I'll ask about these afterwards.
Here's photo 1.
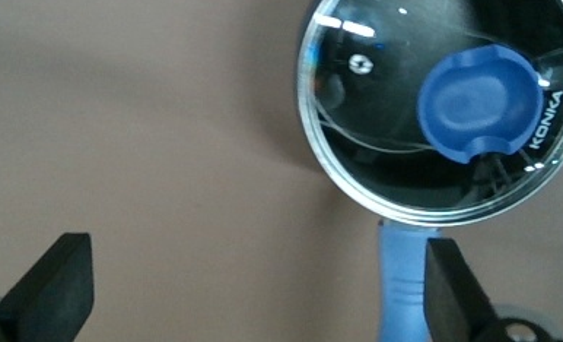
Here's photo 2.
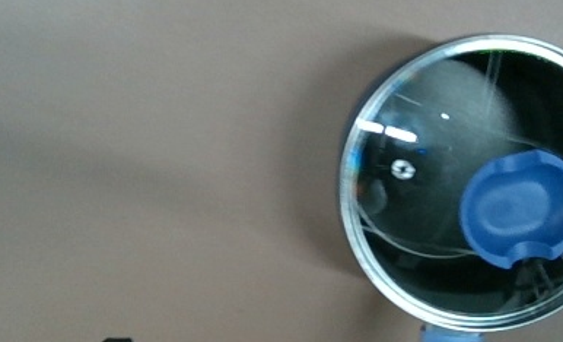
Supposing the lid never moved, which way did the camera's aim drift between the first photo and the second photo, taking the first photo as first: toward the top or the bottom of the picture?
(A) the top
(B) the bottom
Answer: A
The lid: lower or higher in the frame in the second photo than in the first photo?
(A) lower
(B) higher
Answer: A
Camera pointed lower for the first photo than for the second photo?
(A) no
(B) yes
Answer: B
